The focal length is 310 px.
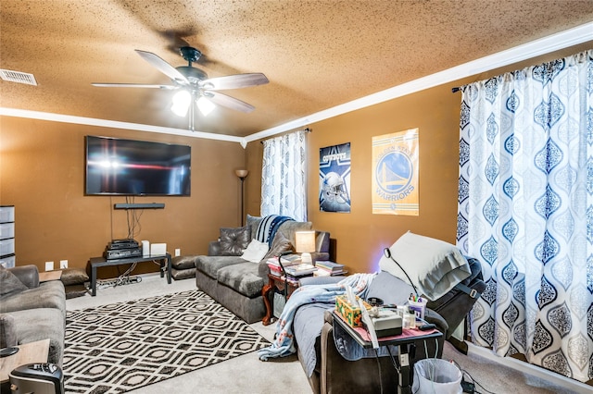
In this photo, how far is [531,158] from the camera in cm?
231

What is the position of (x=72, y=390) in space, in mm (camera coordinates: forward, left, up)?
(2105, 1517, -1316)

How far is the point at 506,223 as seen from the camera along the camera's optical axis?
245 cm

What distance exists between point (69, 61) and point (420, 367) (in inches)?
139

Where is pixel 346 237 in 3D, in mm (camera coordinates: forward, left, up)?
(3928, -639, -510)

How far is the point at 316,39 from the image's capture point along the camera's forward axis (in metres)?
2.32

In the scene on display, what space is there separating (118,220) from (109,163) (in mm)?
917

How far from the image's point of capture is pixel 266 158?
211 inches

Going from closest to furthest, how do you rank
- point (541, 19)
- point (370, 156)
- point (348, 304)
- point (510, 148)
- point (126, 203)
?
1. point (348, 304)
2. point (541, 19)
3. point (510, 148)
4. point (370, 156)
5. point (126, 203)

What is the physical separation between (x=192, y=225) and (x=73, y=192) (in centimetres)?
185

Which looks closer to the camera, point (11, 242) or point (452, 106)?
point (452, 106)

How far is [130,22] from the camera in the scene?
209 centimetres

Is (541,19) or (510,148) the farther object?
(510,148)

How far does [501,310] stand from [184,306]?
3.25m

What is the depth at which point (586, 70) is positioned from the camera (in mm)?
2096

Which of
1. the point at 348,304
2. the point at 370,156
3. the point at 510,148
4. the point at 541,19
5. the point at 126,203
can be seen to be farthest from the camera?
the point at 126,203

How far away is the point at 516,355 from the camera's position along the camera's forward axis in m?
2.46

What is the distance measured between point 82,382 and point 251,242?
2581 mm

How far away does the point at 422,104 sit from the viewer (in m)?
3.12

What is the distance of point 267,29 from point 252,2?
32 cm

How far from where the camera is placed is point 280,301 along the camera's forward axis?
3.20 m

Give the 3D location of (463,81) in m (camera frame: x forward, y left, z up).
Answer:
(2.81, -1.51, 1.04)

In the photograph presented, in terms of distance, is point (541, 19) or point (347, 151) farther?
point (347, 151)
